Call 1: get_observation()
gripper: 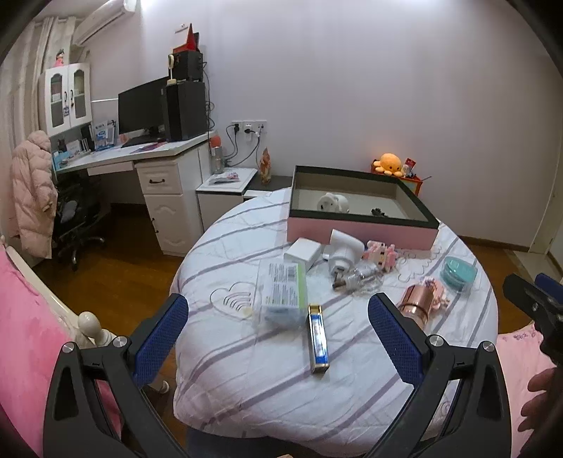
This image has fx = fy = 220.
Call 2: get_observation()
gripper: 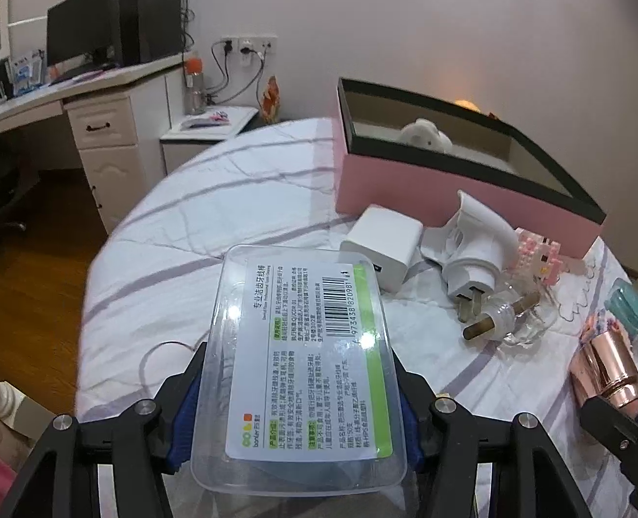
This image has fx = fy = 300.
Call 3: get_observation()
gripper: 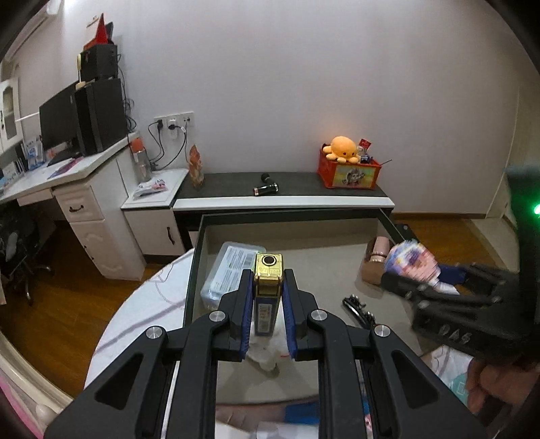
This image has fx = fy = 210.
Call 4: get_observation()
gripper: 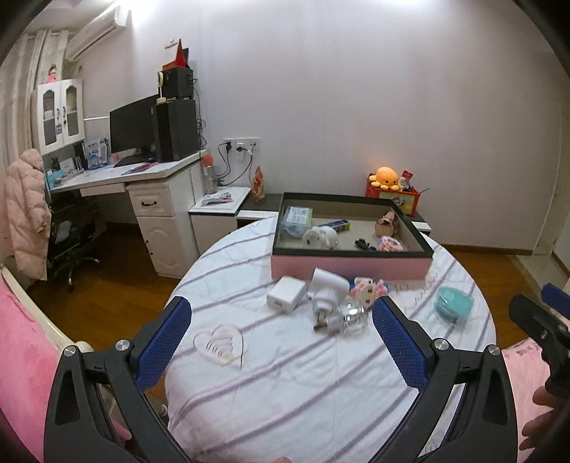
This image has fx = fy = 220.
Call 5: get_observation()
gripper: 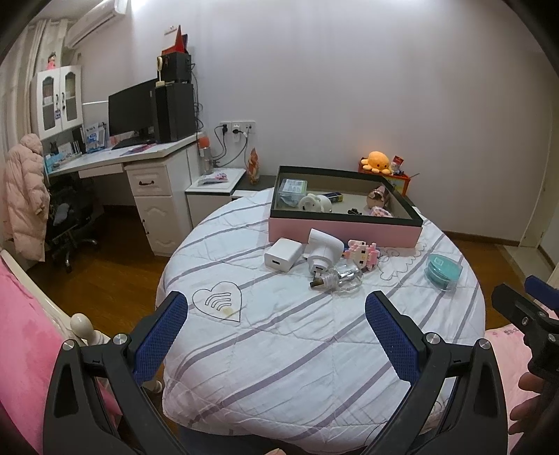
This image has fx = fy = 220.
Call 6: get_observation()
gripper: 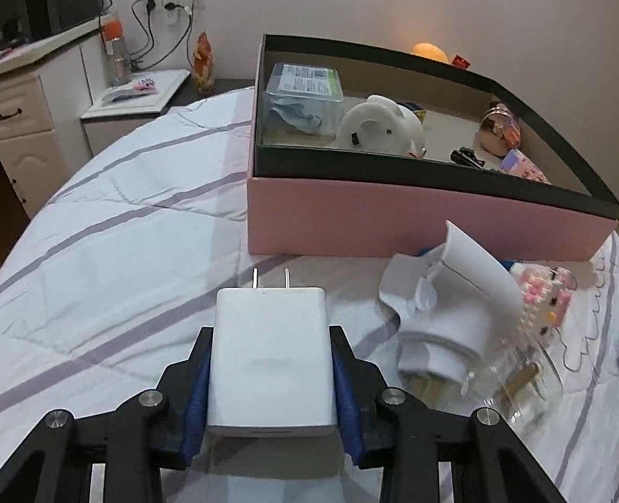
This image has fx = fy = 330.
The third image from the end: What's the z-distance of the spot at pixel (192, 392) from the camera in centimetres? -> 18.6 centimeters
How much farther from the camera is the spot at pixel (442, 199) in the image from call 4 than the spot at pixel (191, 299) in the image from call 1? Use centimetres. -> 111.3 centimeters
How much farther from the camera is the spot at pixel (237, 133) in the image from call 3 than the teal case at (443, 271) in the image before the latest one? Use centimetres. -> 84.1 centimeters
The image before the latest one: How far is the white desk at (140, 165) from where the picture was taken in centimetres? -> 98.3 centimeters
